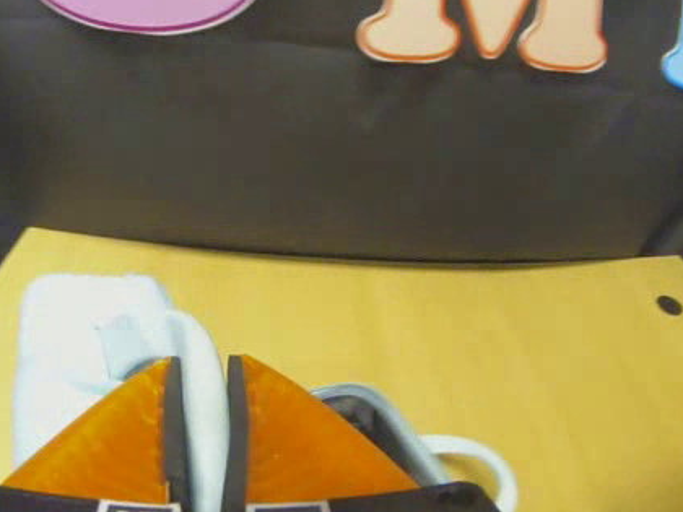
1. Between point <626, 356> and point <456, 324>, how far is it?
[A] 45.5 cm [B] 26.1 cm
[B]
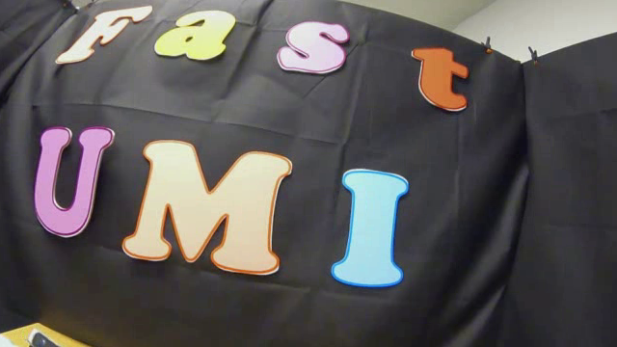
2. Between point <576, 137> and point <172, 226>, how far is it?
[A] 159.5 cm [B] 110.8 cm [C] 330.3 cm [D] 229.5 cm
[B]
